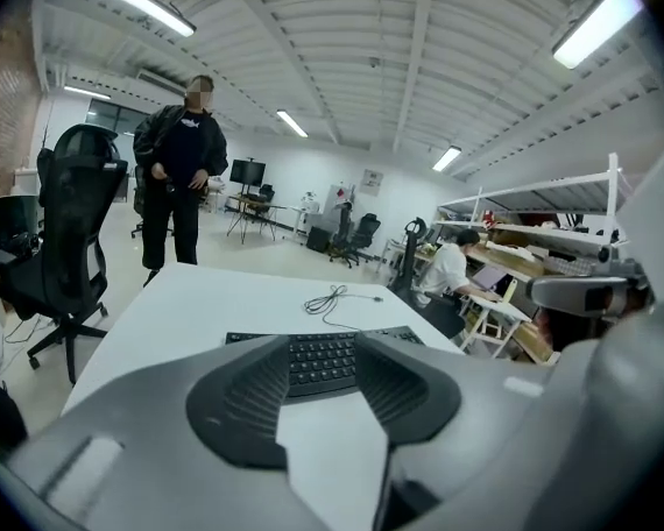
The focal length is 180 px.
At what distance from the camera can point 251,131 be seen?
4.101 m

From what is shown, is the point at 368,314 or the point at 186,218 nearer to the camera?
the point at 368,314

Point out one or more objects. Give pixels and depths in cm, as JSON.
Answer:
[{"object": "keyboard", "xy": [320, 365], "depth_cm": 27.8}]

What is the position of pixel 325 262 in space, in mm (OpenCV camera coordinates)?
(-112, -51, 3131)

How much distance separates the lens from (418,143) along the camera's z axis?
3014 mm

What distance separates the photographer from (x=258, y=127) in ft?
13.297

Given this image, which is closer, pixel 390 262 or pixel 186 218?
pixel 186 218

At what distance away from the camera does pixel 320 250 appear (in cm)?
355.2

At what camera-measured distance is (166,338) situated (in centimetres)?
21.9

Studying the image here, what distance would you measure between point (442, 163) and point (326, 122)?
2378mm

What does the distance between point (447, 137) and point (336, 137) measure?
2462 mm

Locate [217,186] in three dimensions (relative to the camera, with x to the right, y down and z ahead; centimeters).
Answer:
(-294.8, -199.5, 375.8)

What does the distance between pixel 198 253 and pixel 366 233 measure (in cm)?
320.2

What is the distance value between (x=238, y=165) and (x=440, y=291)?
17.974ft

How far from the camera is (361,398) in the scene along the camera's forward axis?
255 mm

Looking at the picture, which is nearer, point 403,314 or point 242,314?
point 242,314

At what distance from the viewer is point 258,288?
45.9 cm

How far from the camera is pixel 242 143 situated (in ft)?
13.799
